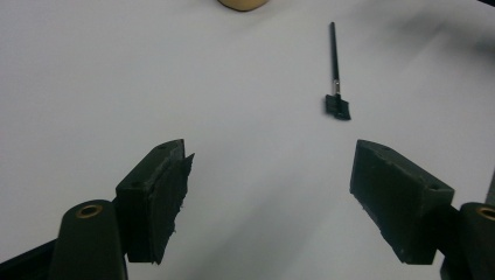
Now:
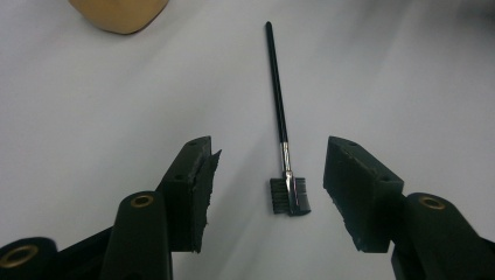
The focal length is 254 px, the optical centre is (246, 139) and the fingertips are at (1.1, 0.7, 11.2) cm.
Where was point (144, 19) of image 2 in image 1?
[252, 4]
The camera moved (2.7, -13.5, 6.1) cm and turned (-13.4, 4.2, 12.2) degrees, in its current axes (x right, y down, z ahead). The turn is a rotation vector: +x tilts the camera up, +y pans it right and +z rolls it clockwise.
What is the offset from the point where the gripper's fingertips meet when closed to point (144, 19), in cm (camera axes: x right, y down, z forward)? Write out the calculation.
Match in image 1: (252, 4)
Lens distortion: small
Without the rotation = (252, 4) rotated by (13.4, -4.2, -12.2) degrees = (192, -81)
Disparity in y = -81 - 19 = -100 px
Pixels from centre = -81 - 139 = -220 px
Depth = (focal length * move down - pixels from centre * move ahead) / disparity = (254 * (-13.5) - (-220) * 6.1) / (-100) = (-3429 - (-1342)) / (-100) = -2087 / (-100) = 20.9 cm
Right of the camera ~ -8.5 cm
Down from the camera ~ -10.0 cm
From the fingertips = (right, down, depth) - fingertips = (-8.5, -10.0, 20.9) - (1.1, 0.7, 11.2) = (-9.6, -10.7, 9.7) cm
Would closing now pinch that exact spot? no
